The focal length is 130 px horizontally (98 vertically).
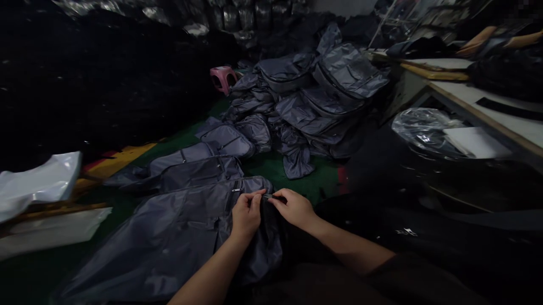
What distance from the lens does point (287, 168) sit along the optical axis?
111.2 centimetres

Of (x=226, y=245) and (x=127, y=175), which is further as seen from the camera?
(x=127, y=175)

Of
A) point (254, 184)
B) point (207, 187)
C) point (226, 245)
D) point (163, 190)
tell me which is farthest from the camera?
point (163, 190)

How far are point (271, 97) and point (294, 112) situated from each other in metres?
0.356

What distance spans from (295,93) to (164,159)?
1.218 m

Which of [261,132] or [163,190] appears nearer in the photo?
[163,190]

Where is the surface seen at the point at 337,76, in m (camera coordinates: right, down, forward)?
(0.394, -0.656, 0.847)

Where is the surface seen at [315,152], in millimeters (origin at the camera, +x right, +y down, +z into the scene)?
(349, -15, 1158)

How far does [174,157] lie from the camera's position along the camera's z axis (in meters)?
1.031

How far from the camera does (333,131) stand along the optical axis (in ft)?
3.467

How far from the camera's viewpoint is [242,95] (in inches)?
57.24

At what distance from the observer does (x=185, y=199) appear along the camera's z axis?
44.2cm

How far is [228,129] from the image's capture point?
1.187 meters

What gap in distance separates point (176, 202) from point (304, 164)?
0.891 metres

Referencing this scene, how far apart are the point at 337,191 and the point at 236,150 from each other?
87.5 centimetres

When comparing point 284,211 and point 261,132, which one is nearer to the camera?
point 284,211

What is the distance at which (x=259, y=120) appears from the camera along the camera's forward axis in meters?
1.151

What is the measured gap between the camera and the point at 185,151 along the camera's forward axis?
1076 millimetres

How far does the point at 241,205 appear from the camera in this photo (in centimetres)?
30.6

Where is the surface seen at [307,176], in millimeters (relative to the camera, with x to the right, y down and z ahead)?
(255, 236, 1059)

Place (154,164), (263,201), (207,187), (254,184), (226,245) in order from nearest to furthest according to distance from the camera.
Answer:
(226,245) → (263,201) → (254,184) → (207,187) → (154,164)

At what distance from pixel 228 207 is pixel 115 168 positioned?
1.454m

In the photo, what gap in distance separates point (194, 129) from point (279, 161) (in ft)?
3.229
